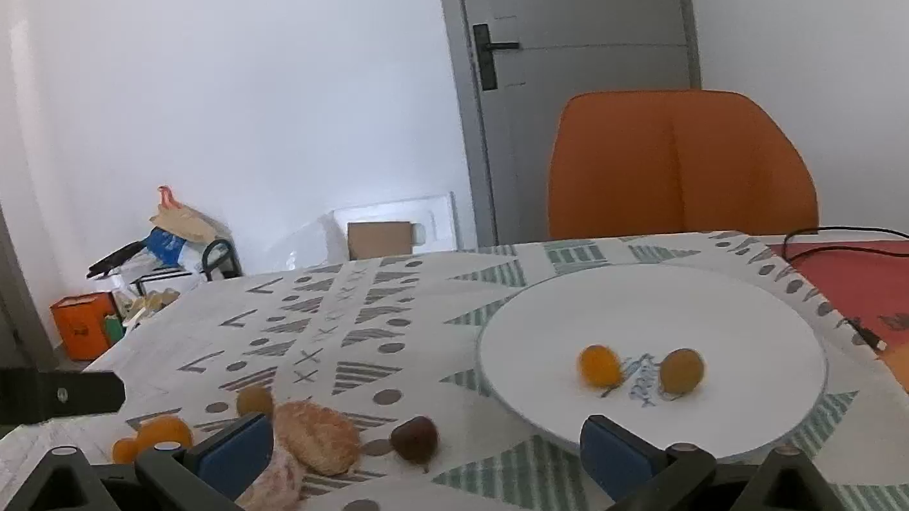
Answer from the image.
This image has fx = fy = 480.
Q1. Please work out how wide the brown fruit at (414,439) is.
A1. 2.5cm wide.

Q2. camera to the yellowish kiwi at (681,371) distance pls
A2. Roughly 23.8cm from the viewpoint.

Q3. Tell me the distance from the camera to the orange chair at (678,167).
A3. The depth is 68.9cm.

Q4. How far from the camera would you say the grey door at (572,6) is?
A4. The grey door at (572,6) sits about 134.5cm away.

Q5. How far away does the white plate at (733,321) sit from the point where this was shot?
A5. The depth is 26.8cm.

